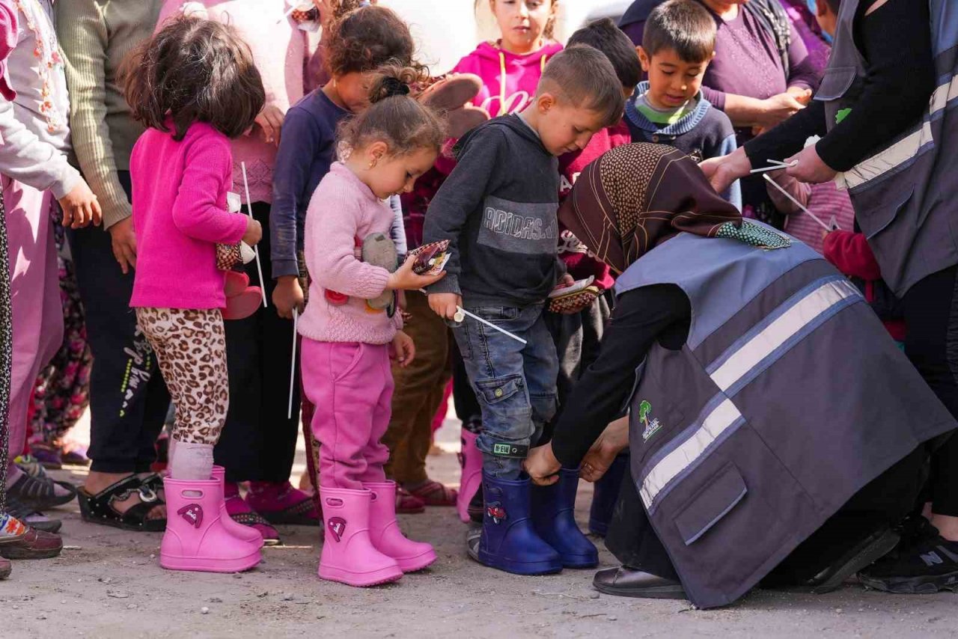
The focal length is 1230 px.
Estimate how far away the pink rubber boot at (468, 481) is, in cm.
416.8
